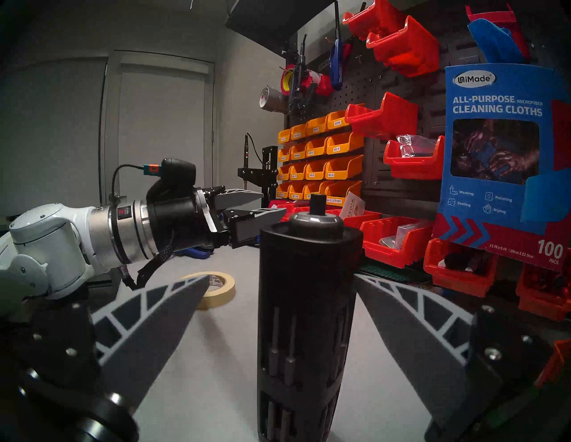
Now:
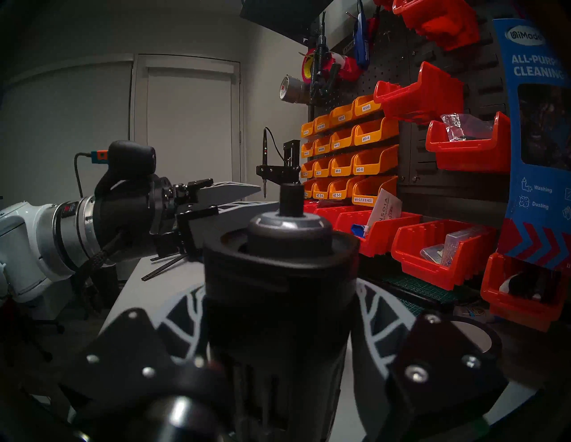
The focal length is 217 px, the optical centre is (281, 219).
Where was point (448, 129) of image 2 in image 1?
[401, 147]
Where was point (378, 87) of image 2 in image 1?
[348, 109]
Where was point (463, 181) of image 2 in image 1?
[414, 186]
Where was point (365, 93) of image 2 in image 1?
[336, 108]
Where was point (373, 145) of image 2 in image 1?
[342, 155]
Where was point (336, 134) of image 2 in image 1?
[311, 142]
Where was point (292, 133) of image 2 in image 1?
[267, 137]
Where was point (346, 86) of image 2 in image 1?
[320, 100]
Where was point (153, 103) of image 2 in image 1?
[126, 99]
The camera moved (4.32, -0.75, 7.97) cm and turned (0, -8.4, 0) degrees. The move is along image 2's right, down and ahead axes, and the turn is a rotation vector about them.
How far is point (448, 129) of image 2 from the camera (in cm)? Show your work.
Match in image 1: (401, 147)
Lens distortion: too large to triangulate
Estimated depth ~ 28.2 cm
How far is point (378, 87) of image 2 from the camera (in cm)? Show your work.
Match in image 1: (348, 109)
Lens distortion: too large to triangulate
Estimated depth ~ 37.1 cm
